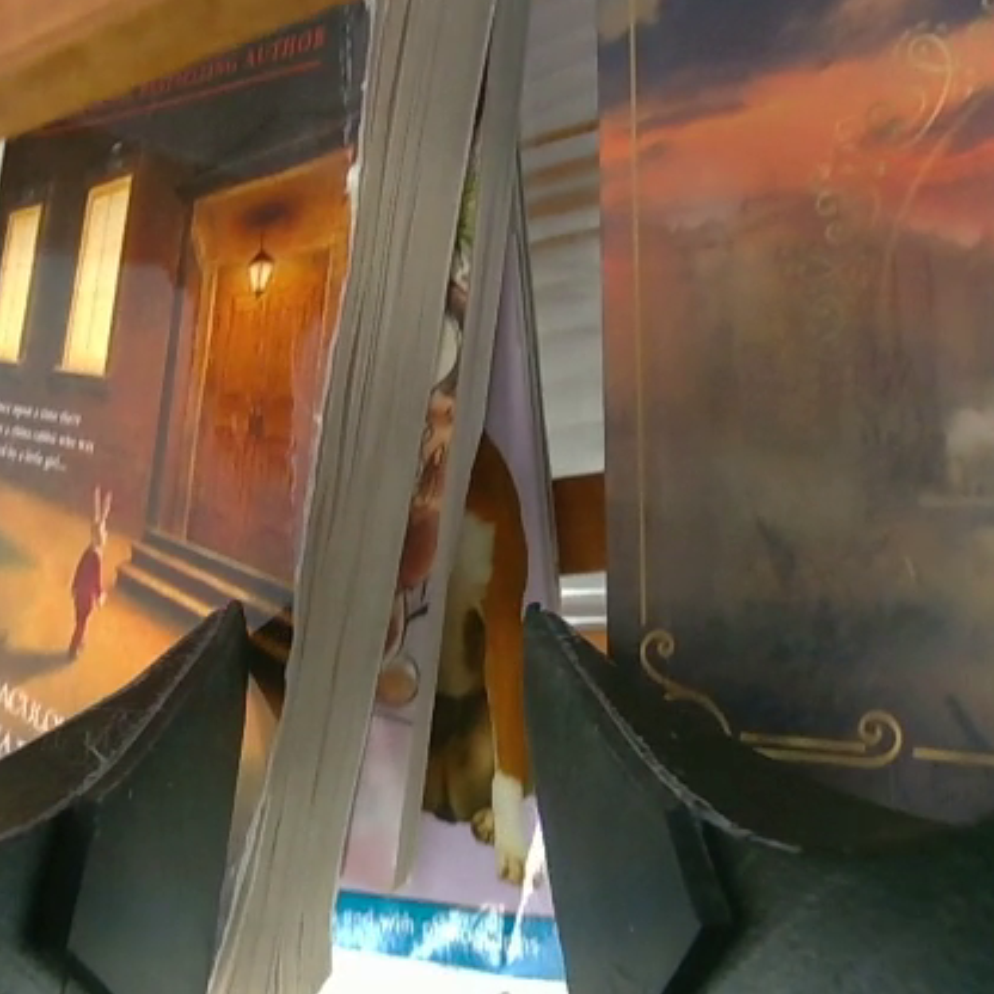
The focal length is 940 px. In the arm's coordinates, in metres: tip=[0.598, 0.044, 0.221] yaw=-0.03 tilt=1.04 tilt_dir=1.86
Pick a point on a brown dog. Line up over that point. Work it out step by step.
Brown dog: pixel (479, 643)
Spot straight below the gripper: (444, 629)
Error right in the picture ~ 0.002 m
Error up in the picture ~ -0.003 m
Picture right, in the arm's axes = (cos(yaw), sin(yaw)) = (cos(-0.03), sin(-0.03)) = (1.000, -0.030)
Picture up, in the arm's axes = (-sin(yaw), cos(yaw)) = (0.030, 1.000)
Move = error right * picture right + error up * picture up = 0.002 * (1.000, -0.030) + (-0.003) * (0.030, 1.000) = (0.002, -0.003) m
Target = tip + move = (0.598, 0.044) + (0.002, -0.003) = (0.600, 0.041) m
Distance to move = sqrt(0.002**2 + (-0.003)**2) = 0.004 m
Lined up to begin with (within 0.02 m)? 0.004 < 0.02, so yes
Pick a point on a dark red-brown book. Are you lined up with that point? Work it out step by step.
Dark red-brown book: pixel (149, 383)
Spot straight below the gripper: (444, 629)
Error right in the picture ~ -0.056 m
Error up in the picture ~ 0.048 m
Picture right, in the arm's axes = (cos(yaw), sin(yaw)) = (cos(-0.03), sin(-0.03)) = (1.000, -0.030)
Picture up, in the arm's axes = (-sin(yaw), cos(yaw)) = (0.030, 1.000)
Move = error right * picture right + error up * picture up = -0.056 * (1.000, -0.030) + 0.048 * (0.030, 1.000) = (-0.055, 0.050) m
Target = tip + move = (0.598, 0.044) + (-0.055, 0.050) = (0.543, 0.094) m
Distance to move = sqrt((-0.055)**2 + 0.050**2) = 0.074 m
Lined up (within 0.02 m)? 0.074 >= 0.02, so no
